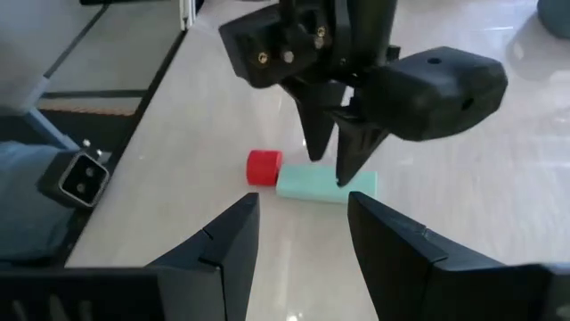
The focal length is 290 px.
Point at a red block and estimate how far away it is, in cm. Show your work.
Pixel: (264, 160)
Endpoints: (263, 184), (265, 150)
Size in the image = √((265 - 263)² + (184 - 150)²) = 34 px
Real size ≈ 3.4 cm
Depth = focal length · real size / size in the image = 290 · 3.4 / 34 = 29.0 cm
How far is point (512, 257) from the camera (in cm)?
22.1
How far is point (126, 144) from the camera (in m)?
0.344
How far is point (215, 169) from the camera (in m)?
0.305
